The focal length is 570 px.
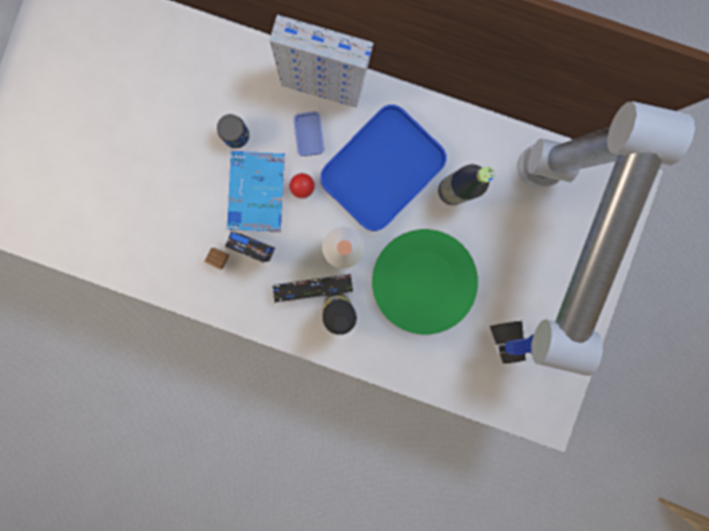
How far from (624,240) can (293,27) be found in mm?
722

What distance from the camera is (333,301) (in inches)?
49.13

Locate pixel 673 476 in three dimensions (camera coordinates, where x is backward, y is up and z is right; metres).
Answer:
(-2.296, -0.799, 1.205)

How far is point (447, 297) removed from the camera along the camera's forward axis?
1.445 meters

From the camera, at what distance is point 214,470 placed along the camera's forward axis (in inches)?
86.78

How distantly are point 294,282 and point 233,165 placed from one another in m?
0.333

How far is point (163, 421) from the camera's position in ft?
7.182

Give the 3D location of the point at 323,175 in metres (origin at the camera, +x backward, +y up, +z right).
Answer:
(-1.422, 0.226, -0.080)

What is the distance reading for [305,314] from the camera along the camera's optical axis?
1432mm

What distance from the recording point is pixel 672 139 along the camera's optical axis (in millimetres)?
922

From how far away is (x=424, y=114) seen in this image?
143.4cm

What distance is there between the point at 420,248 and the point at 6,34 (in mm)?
1178

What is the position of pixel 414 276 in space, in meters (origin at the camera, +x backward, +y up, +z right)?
(-1.439, -0.025, 0.146)

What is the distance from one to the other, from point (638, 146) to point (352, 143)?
680 mm

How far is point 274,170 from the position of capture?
140.6 cm

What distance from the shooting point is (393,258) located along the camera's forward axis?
4.692 ft
